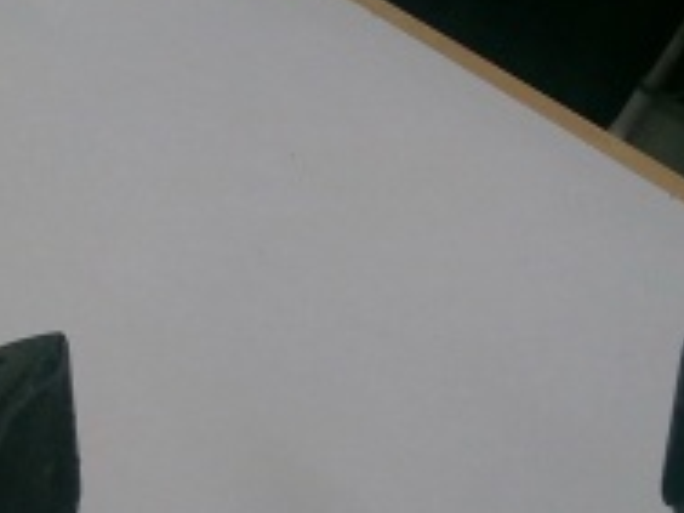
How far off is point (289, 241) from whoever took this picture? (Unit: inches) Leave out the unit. 10.6
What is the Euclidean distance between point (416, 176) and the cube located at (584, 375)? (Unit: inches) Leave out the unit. Not in the image
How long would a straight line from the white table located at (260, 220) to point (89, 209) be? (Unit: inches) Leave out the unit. 2.3
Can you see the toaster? No
